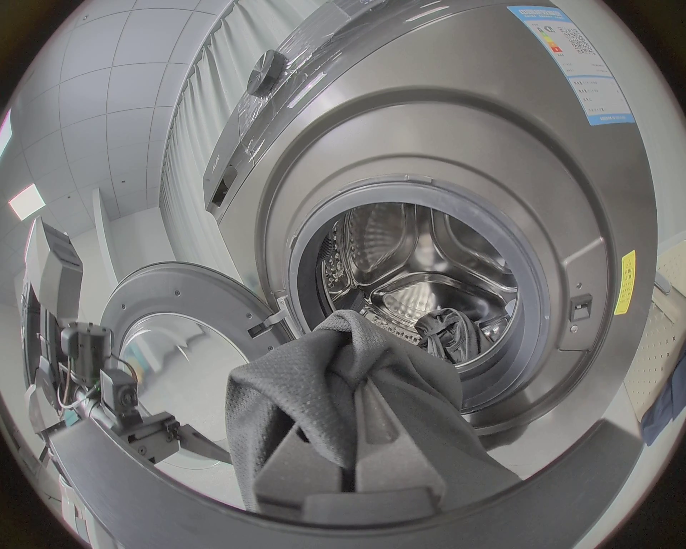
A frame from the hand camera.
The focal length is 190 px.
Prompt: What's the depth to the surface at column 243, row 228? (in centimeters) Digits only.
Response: 27.9

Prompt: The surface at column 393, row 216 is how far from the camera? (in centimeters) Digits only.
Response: 43.7

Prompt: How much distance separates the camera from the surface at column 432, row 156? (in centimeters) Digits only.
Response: 11.7

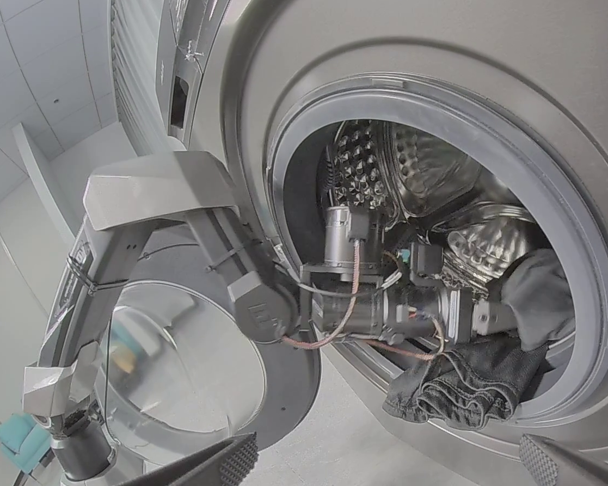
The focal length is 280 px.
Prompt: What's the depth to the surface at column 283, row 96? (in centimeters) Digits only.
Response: 20.0

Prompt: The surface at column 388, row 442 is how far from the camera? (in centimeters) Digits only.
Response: 53.4

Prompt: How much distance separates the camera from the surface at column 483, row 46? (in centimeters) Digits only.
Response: 8.4

